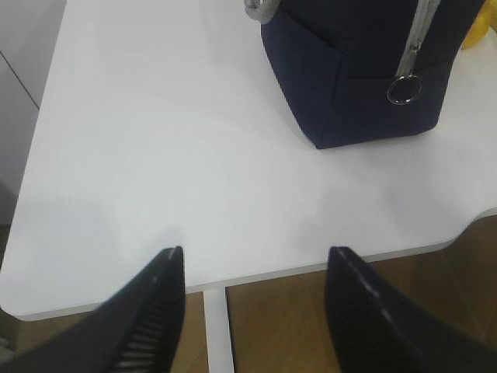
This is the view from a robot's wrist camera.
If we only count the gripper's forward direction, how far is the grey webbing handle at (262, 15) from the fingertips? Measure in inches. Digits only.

14.1

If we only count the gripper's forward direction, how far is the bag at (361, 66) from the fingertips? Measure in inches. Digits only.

11.0

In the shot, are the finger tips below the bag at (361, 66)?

yes

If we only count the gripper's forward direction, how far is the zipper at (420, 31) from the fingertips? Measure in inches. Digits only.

10.6

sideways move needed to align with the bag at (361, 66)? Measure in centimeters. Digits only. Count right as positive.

10.4

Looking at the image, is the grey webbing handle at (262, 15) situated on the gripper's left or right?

right

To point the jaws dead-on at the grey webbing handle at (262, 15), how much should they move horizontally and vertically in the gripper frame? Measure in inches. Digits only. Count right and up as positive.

0.4, 3.3

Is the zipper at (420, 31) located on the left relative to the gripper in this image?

no

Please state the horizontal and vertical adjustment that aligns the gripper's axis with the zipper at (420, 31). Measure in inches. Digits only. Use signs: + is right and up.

5.9, 2.7

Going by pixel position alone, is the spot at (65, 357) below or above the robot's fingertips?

below

